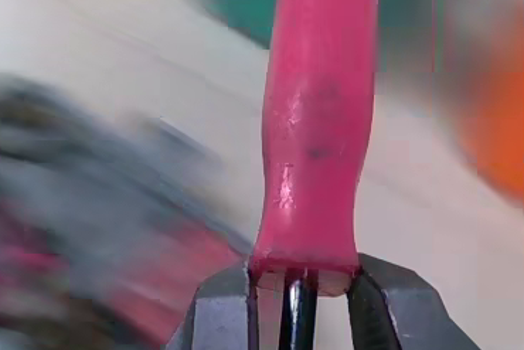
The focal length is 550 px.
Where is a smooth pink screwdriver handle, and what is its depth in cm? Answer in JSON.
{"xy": [317, 99], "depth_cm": 10.1}
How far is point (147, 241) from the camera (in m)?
0.244
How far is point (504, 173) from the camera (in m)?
0.330
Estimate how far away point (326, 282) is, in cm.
9.5
